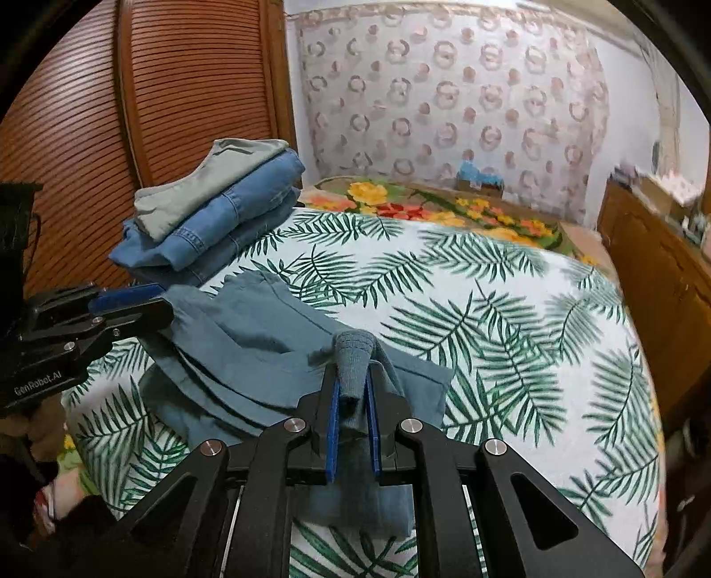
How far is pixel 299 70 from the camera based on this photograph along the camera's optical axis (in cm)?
160.3

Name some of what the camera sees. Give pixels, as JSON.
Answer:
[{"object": "pants", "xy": [249, 355]}]

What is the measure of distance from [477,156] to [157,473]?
7.103ft

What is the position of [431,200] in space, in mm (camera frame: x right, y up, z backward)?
(362, 472, -1173)

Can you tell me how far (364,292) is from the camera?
275 mm

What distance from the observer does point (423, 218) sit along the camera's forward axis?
1.026 metres

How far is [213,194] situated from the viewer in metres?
0.286

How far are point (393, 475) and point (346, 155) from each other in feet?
7.606

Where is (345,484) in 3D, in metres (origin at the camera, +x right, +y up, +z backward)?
(-0.004, -0.098, -0.126)

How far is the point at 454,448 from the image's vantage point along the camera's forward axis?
6.9 cm

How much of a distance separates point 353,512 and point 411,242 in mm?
307

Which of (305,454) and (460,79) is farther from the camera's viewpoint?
(460,79)

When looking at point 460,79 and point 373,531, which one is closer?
point 373,531

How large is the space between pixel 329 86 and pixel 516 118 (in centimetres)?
140.2

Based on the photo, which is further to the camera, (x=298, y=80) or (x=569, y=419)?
(x=298, y=80)

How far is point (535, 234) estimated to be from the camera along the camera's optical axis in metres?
0.923

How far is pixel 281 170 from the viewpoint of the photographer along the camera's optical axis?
0.355 m

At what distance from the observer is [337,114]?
1801 millimetres
